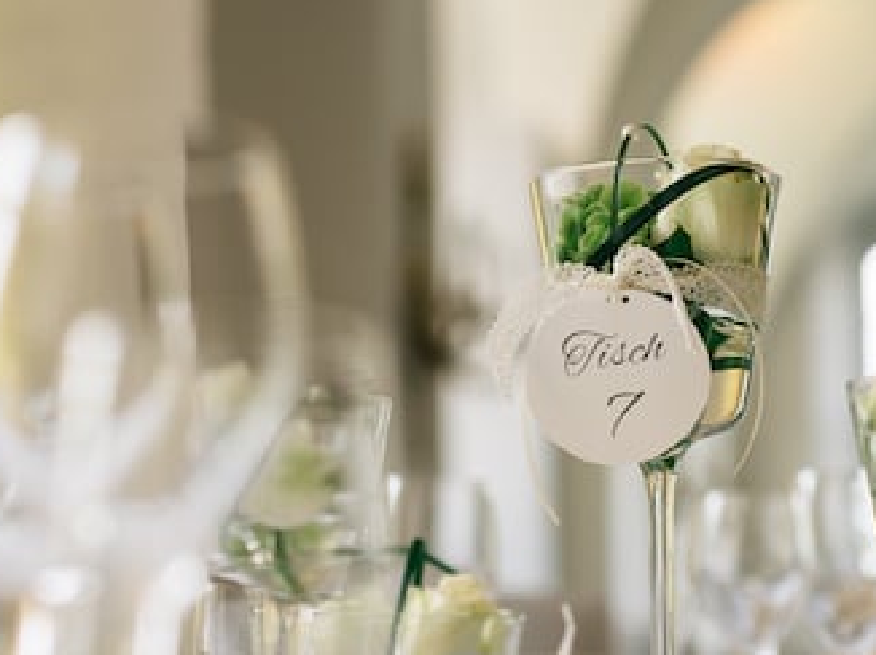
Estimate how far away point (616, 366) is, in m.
0.863
